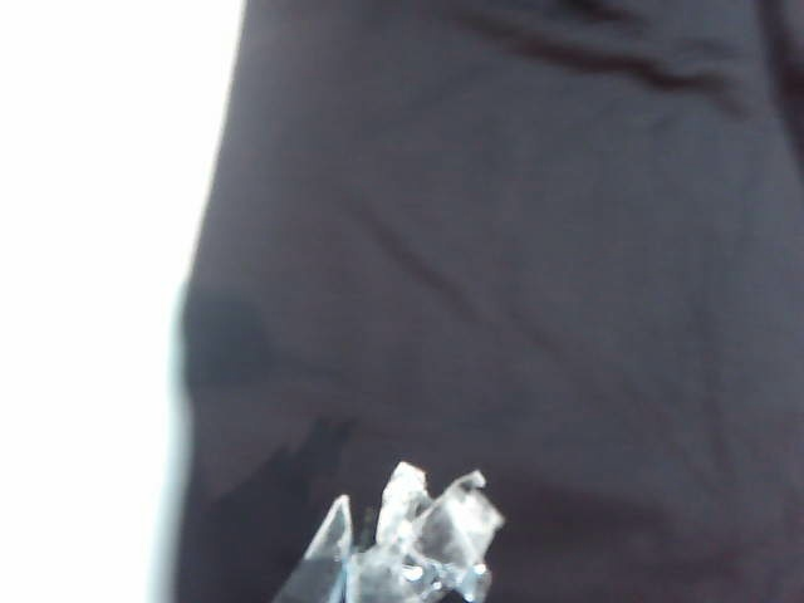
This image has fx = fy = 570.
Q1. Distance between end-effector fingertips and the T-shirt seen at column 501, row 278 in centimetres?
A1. 15.2

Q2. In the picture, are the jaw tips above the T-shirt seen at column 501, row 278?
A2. no

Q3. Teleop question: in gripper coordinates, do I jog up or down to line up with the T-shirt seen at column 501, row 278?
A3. down

